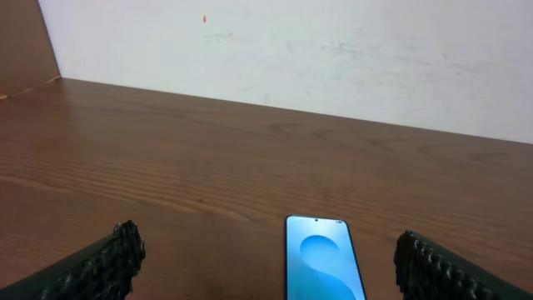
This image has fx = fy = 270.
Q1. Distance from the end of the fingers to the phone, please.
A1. about 19.3 centimetres

